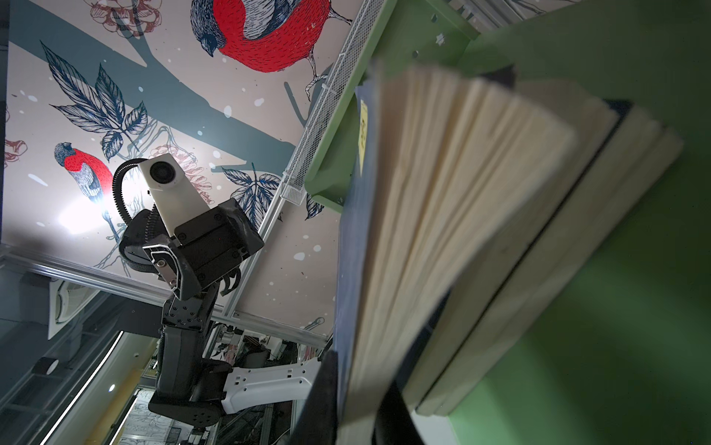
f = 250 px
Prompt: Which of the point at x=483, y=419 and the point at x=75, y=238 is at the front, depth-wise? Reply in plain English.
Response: That's the point at x=483, y=419.

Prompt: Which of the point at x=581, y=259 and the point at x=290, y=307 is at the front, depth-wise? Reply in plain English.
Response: That's the point at x=581, y=259.

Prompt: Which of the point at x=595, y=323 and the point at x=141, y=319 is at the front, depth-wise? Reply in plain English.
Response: That's the point at x=595, y=323.

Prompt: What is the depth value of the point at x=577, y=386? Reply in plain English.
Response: Maybe 8.2 cm.

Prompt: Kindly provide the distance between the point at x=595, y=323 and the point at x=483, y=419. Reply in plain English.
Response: Estimated: 5.5 cm.

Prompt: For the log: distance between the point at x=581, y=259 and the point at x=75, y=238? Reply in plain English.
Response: They're about 100.4 cm apart.

